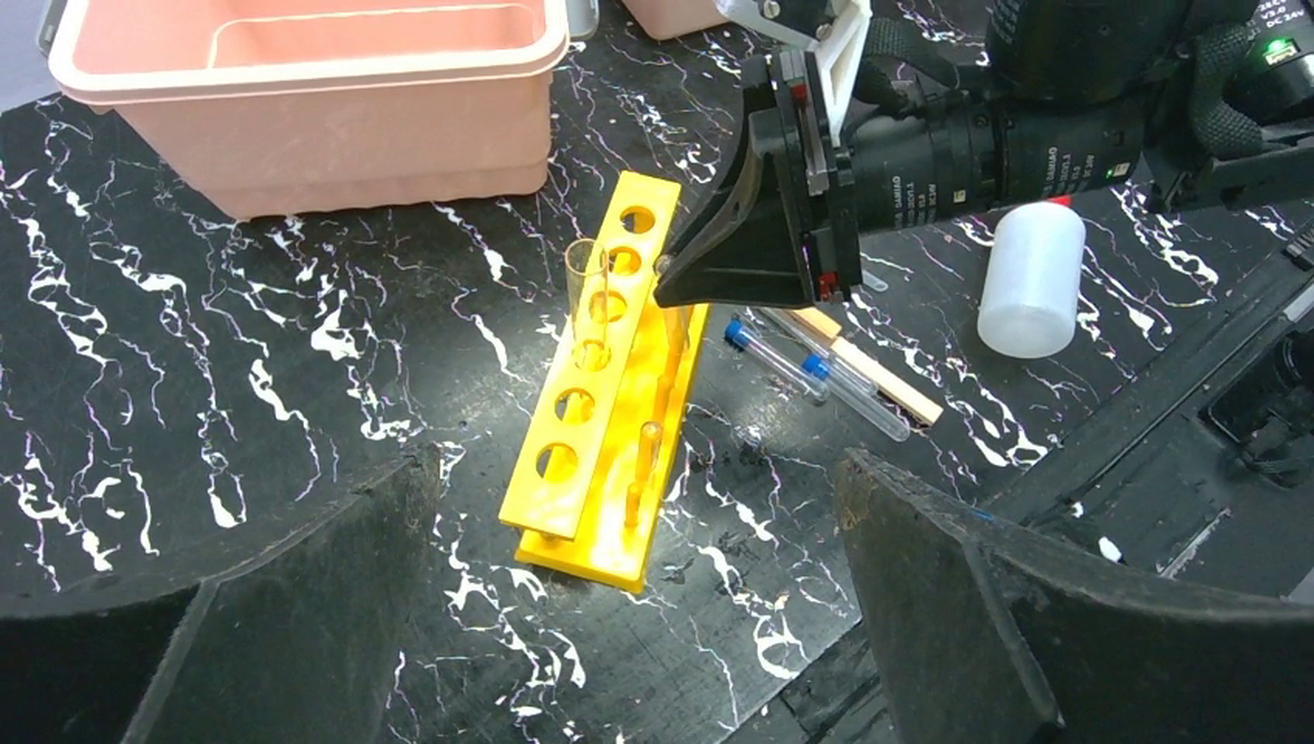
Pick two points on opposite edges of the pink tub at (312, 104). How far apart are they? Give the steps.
Physical size ≈ 25.2 cm
Opposite edges: (115, 110), (549, 110)
Apparent size = 549 - 115 = 434 px
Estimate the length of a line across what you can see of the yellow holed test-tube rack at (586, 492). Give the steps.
Physical size ≈ 24.2 cm
Opposite edges: (566, 571), (665, 182)
Apparent size = √((665 - 566)² + (571 - 182)²) = 401 px
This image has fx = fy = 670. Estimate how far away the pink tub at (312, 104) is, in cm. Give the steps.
Distance from the camera = focal length · physical size / apparent size = 670 · 25.2 / 434 = 38.9 cm
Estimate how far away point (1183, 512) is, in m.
0.44
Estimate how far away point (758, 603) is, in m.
0.40
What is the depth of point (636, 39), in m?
0.61
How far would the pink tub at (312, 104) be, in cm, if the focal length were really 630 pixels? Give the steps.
Distance from the camera = focal length · physical size / apparent size = 630 · 25.2 / 434 = 36.6 cm
